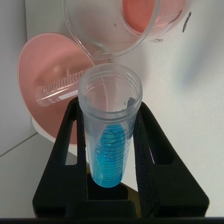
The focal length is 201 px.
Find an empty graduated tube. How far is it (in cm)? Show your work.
Location: (59, 90)
Edges: (59, 79), (66, 98)
Apparent size = sqrt((66 - 59)**2 + (98 - 79)**2) = 20 px
Physical size ~ 2.9 cm
Distance = focal length * physical size / apparent size = 201 * 2.9 / 20 = 29.1 cm
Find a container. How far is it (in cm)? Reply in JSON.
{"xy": [108, 34], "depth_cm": 21.0}
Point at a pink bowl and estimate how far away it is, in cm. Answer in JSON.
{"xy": [42, 62], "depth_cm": 29.2}
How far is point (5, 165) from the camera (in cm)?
43.2
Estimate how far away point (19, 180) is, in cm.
49.8
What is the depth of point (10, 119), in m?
0.396
